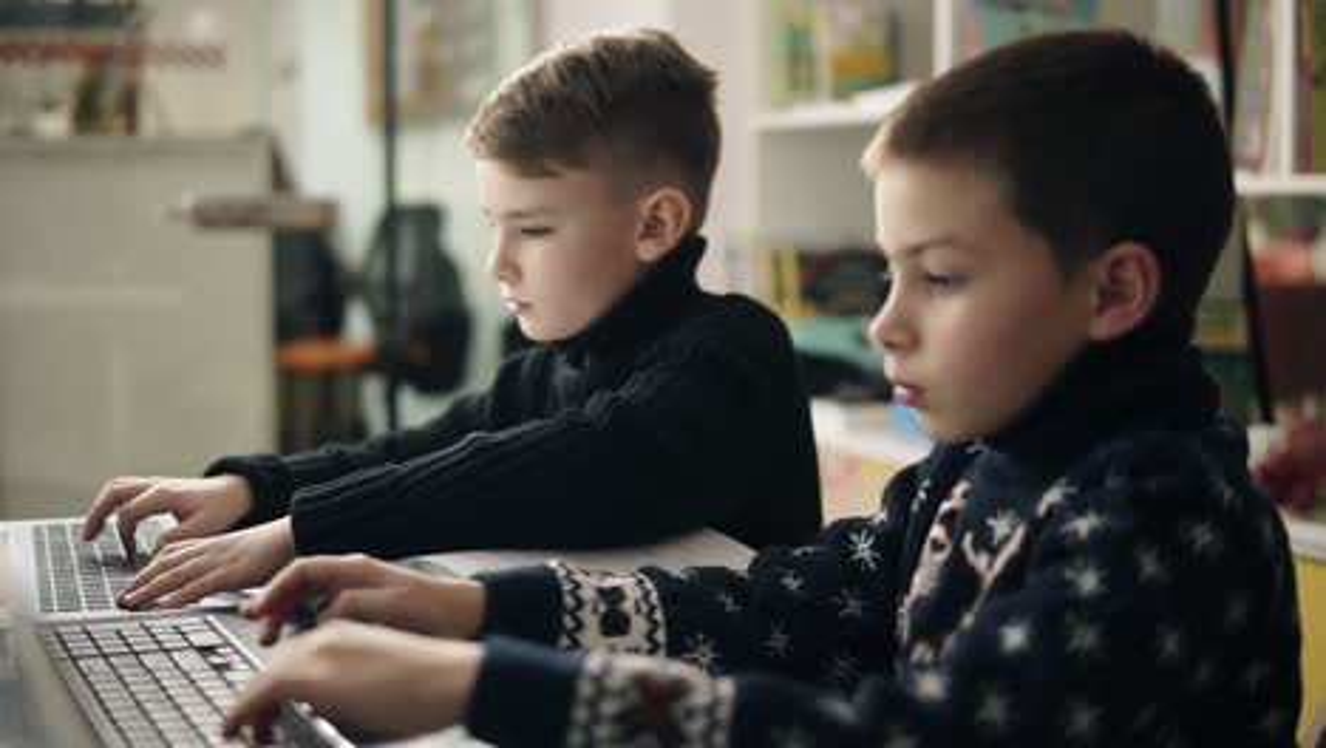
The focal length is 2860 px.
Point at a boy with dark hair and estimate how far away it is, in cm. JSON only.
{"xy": [570, 400], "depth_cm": 251.7}
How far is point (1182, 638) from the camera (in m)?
1.657
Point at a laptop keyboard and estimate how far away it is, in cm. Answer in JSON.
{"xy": [83, 565], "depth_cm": 217.9}
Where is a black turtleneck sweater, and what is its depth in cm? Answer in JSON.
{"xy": [582, 443], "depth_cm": 223.5}
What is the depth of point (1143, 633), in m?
1.644
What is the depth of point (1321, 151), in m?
3.137
